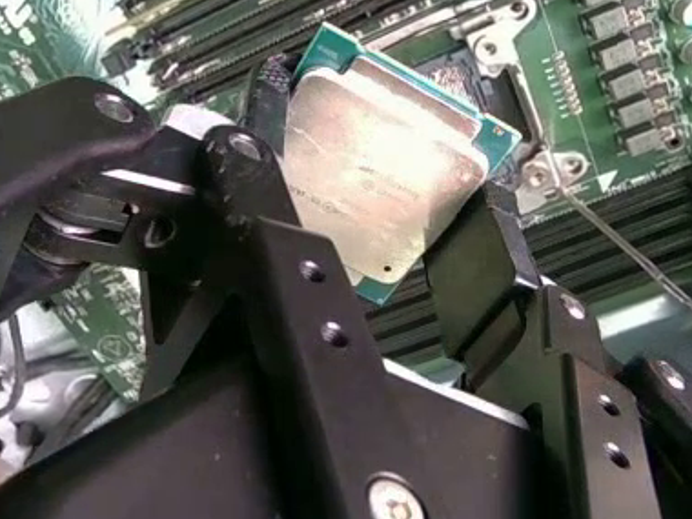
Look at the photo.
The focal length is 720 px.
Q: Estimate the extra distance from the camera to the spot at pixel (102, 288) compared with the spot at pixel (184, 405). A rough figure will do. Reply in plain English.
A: The spot at pixel (102, 288) sits deeper in the scene than the spot at pixel (184, 405), by 0.19 metres.
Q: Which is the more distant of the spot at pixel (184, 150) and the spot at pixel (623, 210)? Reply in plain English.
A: Seen from the camera, of the spot at pixel (184, 150) and the spot at pixel (623, 210) the further one is the spot at pixel (623, 210).
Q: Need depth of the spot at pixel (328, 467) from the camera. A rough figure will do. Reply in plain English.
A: The picture puts the spot at pixel (328, 467) at a depth of 0.07 metres.
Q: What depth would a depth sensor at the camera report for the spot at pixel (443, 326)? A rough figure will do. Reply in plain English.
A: By my estimate, the spot at pixel (443, 326) is 0.14 metres from the camera.
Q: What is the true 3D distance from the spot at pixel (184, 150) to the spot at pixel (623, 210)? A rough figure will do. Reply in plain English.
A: From the spot at pixel (184, 150) to the spot at pixel (623, 210) it is 0.17 metres.
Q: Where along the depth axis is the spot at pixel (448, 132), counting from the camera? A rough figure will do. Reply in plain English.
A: The z-distance from the camera to the spot at pixel (448, 132) is 0.15 metres.
